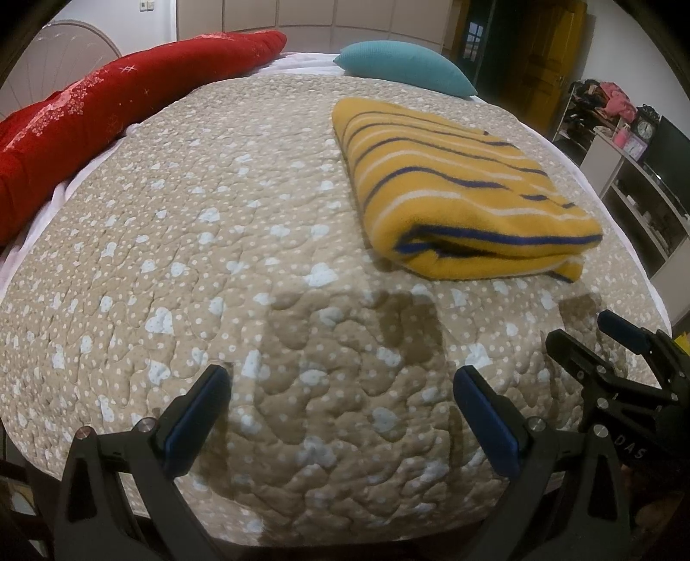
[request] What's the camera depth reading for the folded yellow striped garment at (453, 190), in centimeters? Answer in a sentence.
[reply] Judging by eye, the folded yellow striped garment at (453, 190) is 12.0 cm from the camera.
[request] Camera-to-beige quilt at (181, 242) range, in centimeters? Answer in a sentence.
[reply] Along the camera's viewing axis, the beige quilt at (181, 242) is 15.4 cm out.
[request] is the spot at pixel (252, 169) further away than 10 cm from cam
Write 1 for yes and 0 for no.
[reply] 1
